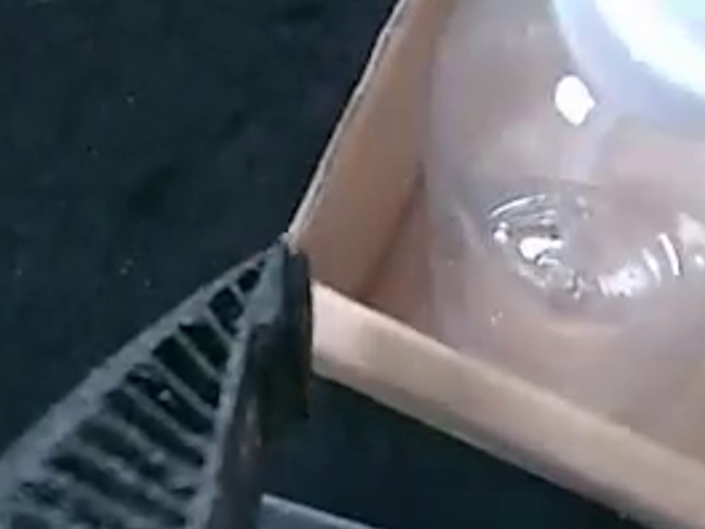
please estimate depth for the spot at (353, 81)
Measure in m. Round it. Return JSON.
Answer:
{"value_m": 0.20}
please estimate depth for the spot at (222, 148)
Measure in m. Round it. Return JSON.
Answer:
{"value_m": 0.20}
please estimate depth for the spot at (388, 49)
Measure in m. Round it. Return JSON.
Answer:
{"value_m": 0.16}
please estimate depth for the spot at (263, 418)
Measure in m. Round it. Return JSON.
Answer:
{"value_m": 0.11}
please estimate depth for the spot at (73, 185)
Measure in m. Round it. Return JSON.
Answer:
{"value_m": 0.20}
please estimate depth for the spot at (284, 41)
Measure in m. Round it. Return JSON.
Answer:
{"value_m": 0.20}
